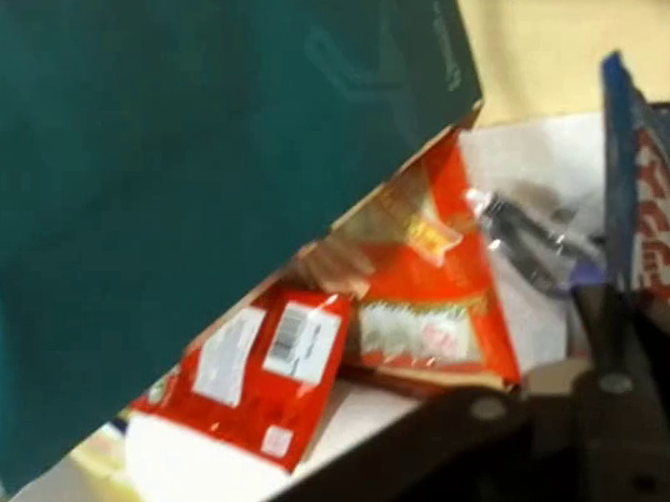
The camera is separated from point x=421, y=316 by 49.4 centimetres.
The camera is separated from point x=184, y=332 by 27.4 centimetres.
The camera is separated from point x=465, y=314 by 47.1 centimetres.
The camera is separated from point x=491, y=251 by 44.4 centimetres.
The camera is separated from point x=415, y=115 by 37.3 centimetres.
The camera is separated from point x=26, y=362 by 23.5 centimetres.
